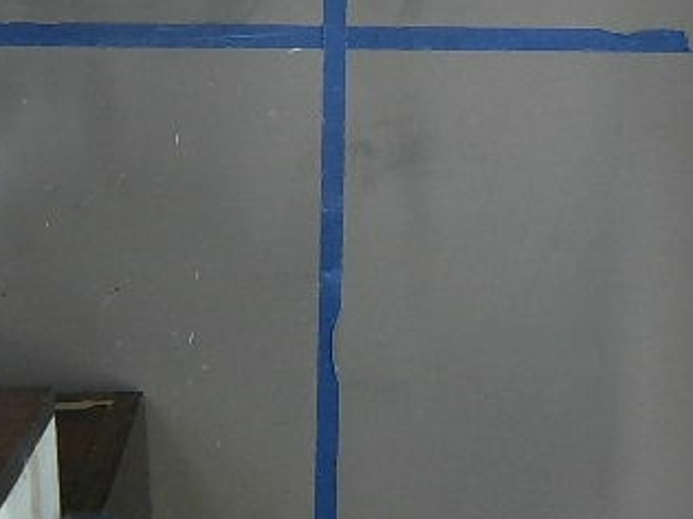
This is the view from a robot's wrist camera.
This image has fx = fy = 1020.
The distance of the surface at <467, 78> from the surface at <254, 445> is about 0.187 metres.
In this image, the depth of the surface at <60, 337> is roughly 0.446 metres.
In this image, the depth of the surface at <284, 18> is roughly 0.422 metres.
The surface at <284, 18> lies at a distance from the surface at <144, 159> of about 0.084 metres.
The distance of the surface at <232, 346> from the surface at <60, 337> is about 0.074 metres.
